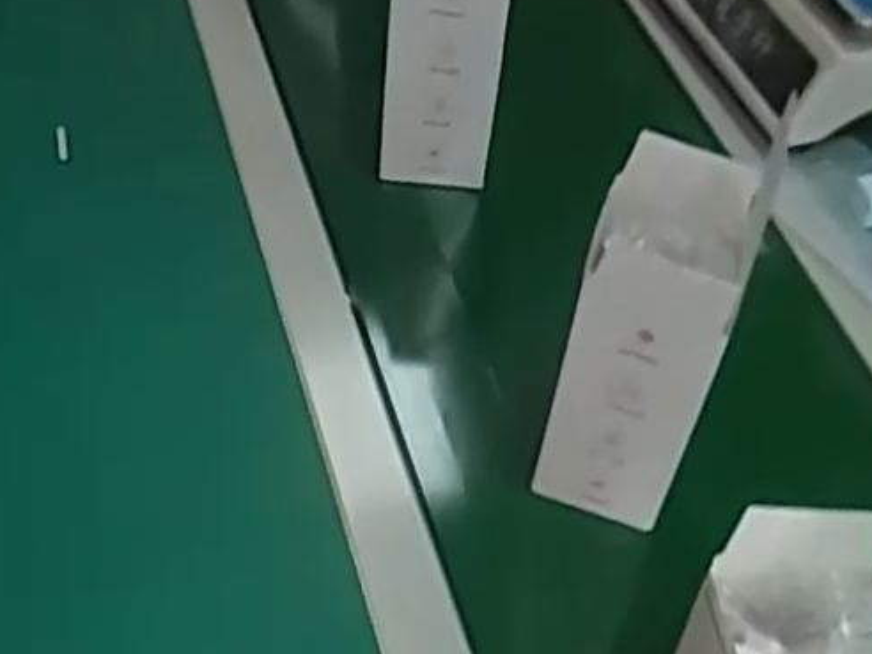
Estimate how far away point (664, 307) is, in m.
0.556
